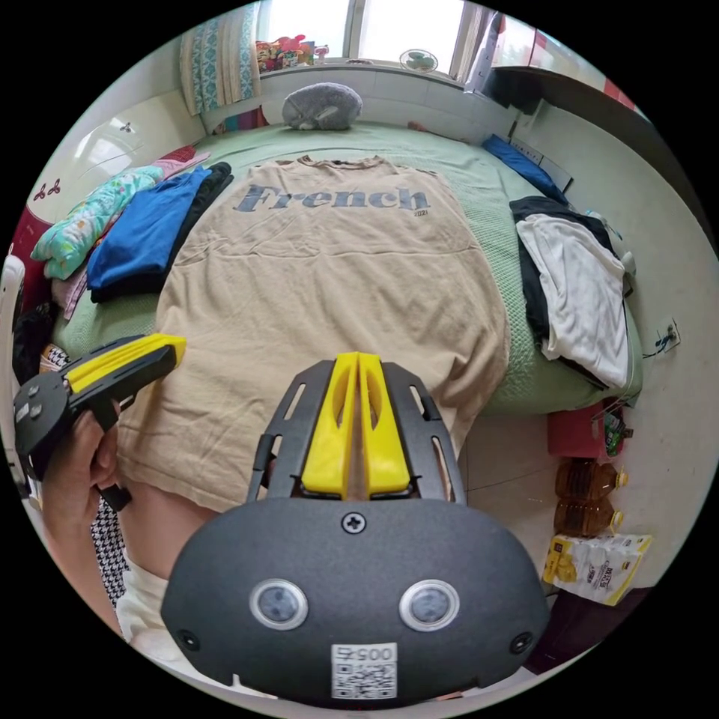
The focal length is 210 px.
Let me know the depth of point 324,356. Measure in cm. 19.9 cm.
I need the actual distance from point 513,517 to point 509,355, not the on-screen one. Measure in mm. 748 mm.
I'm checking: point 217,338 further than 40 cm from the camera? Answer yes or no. No.
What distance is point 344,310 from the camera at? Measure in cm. 22.0 cm.
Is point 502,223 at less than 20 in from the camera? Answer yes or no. Yes.
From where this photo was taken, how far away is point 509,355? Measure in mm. 223 mm.
